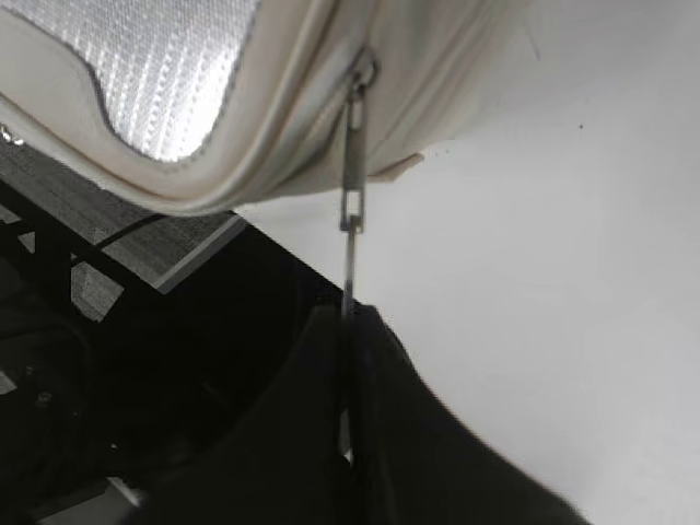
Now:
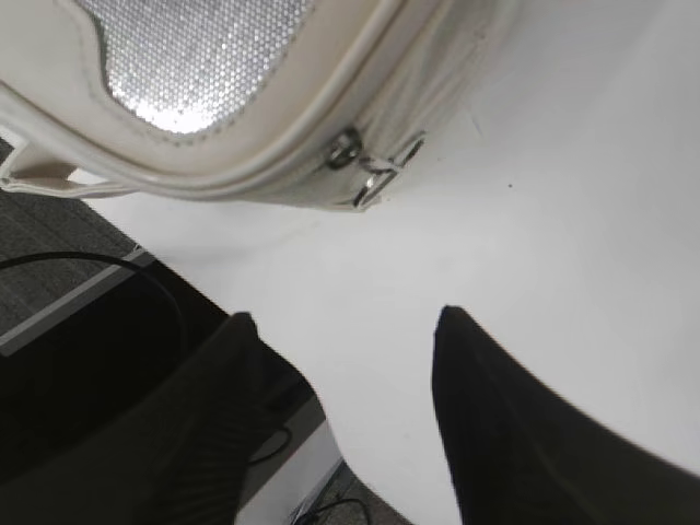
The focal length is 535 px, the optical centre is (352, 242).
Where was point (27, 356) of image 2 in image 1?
[180, 297]
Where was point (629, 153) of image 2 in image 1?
out of view
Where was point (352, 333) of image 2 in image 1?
[417, 286]
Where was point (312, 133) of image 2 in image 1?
[272, 153]
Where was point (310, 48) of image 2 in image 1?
[248, 79]
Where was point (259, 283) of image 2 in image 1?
[329, 243]
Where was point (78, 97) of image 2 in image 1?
[92, 135]
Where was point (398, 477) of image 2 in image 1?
[473, 418]
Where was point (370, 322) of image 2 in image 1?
[432, 275]
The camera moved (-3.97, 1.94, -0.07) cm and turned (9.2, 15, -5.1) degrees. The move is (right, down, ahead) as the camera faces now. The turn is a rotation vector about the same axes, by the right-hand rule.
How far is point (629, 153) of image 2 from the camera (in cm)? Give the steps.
Same point in image 1: out of view, so can't triangulate
Depth ≈ 21.6 cm
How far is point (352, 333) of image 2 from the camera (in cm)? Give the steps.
Same point in image 1: (417, 286)
Lens distortion: small
Corrected for the turn = (417, 286) rotated by (-9.2, -15, 5.1) degrees = (268, 375)
Disparity in x = 268 - 352 = -84 px
Pixels from centre = 268 - 352 = -84 px
Depth = (focal length × move right - pixels from centre × move ahead) / disparity = (535 × (-3.97) - (-84) × (-0.07)) / (-84) = (-2123.95 - 5.88) / (-84) = -2129.83 / (-84) = 25.4 cm
